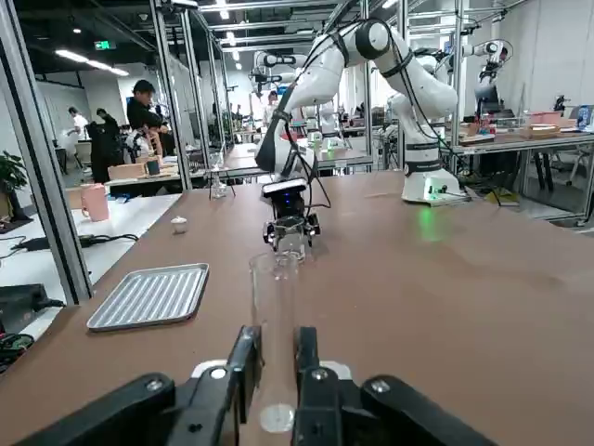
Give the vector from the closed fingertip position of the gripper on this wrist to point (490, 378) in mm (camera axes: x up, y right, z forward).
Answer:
(-143, 255, 303)

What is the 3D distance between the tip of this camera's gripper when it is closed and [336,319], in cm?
48.5

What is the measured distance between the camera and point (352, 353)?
53.3 cm

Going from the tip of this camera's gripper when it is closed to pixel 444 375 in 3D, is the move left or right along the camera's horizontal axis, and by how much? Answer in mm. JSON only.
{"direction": "right", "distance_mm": 200}

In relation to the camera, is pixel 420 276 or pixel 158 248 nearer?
pixel 420 276

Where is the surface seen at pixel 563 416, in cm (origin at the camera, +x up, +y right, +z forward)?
(-20.9, 29.4, 39.7)

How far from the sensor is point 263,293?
144 mm

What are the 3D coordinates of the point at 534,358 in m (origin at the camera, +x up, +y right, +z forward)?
(-0.177, 0.321, 0.487)

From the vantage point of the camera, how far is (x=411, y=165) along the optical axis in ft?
4.207

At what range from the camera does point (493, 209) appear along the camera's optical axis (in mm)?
1137

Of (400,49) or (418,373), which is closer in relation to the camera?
(418,373)

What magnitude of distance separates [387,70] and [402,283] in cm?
68.8

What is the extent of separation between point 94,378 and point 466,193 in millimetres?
1236

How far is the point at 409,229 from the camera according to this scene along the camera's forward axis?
1.033 metres

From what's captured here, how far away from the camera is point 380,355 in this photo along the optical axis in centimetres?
52.2

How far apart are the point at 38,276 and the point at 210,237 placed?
459 mm

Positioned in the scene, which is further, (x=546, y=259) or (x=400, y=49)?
(x=400, y=49)

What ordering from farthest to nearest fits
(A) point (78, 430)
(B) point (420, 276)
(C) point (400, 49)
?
(C) point (400, 49) → (B) point (420, 276) → (A) point (78, 430)

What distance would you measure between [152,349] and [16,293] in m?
0.363

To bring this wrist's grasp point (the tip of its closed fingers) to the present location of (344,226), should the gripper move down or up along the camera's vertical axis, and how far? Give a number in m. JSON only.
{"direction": "up", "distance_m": 0.057}

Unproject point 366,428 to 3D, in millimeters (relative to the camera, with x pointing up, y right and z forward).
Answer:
(-55, 19, 98)

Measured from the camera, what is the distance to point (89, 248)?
1133 mm

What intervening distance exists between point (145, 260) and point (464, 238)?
33.30 inches

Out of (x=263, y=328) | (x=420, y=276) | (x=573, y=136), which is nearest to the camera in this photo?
(x=263, y=328)

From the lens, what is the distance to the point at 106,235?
126.4cm

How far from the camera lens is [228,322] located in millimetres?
639

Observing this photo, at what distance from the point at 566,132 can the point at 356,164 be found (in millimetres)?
1853
